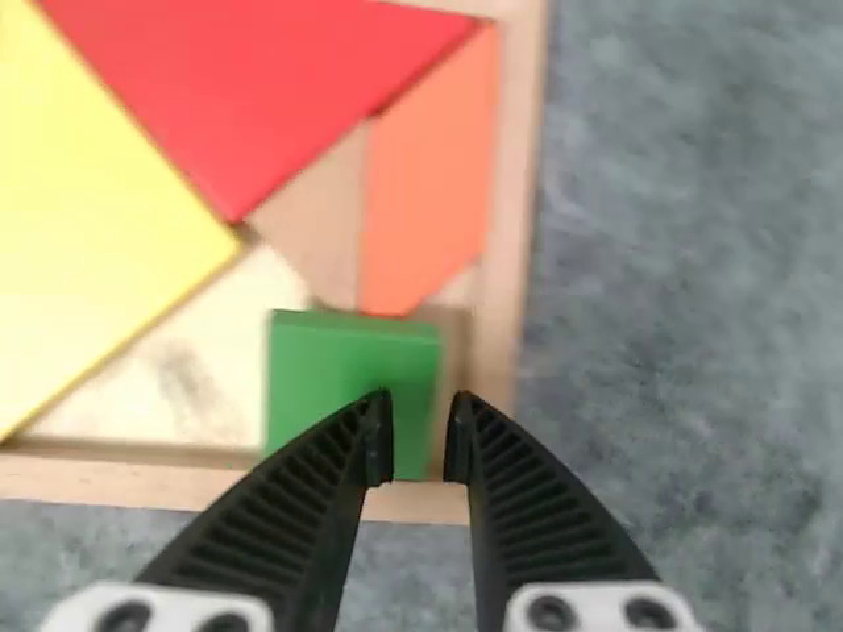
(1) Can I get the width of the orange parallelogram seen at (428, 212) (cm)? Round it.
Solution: Approx. 3 centimeters
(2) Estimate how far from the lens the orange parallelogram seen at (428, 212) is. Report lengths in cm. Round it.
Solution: Approx. 14 centimeters
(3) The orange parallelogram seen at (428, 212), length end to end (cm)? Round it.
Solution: Approx. 5 centimeters
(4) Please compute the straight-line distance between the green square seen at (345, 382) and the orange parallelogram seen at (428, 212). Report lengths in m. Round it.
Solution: Approx. 0.04 meters
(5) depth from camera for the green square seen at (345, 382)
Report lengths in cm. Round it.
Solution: Approx. 13 centimeters
